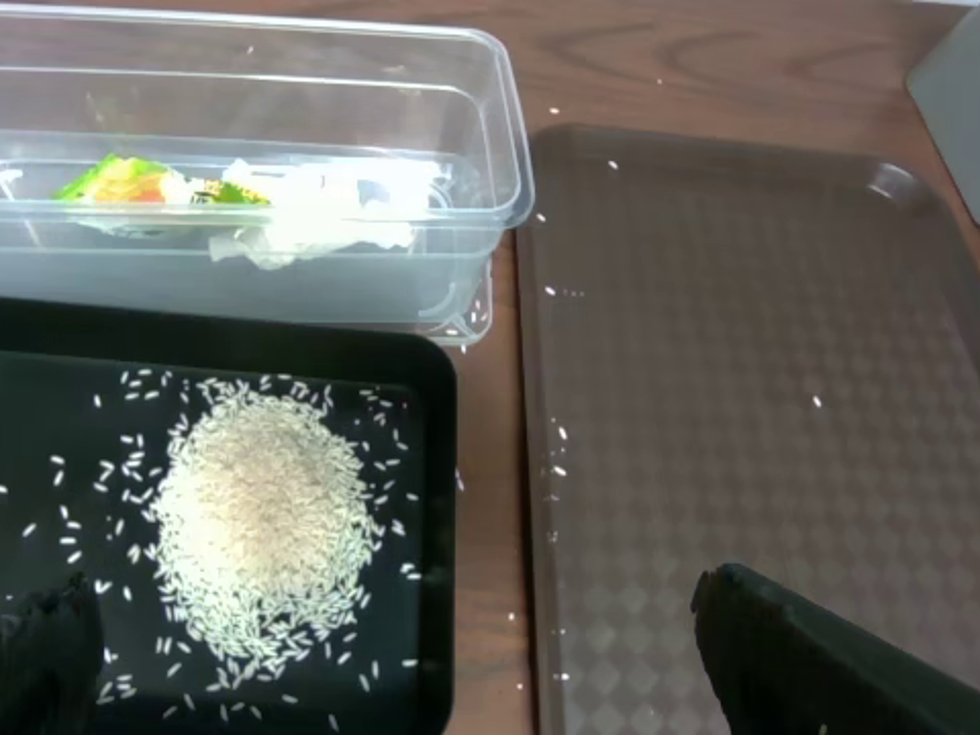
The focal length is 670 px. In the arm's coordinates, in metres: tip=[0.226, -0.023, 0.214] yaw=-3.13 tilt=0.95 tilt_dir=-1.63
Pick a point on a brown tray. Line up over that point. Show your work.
Brown tray: at (782, 409)
Where the gripper would land: (335, 684)
Error right in the picture: about 0.249 m
Error up in the picture: about 0.145 m
Picture right, in the arm's axes = (cos(yaw), sin(yaw)) = (cos(-3.13), sin(-3.13)) = (-1.000, -0.012)
Picture up, in the arm's axes = (-sin(yaw), cos(yaw)) = (0.012, -1.000)
Move = error right * picture right + error up * picture up = 0.249 * (-1.000, -0.012) + 0.145 * (0.012, -1.000) = (-0.247, -0.148) m
New position = tip + move = (0.226, -0.023) + (-0.247, -0.148) = (-0.021, -0.171) m
Distance to move = sqrt((-0.247)^2 + (-0.148)^2) = 0.288 m
Lined up already (within 0.02 m)? 0.288 >= 0.02, so no
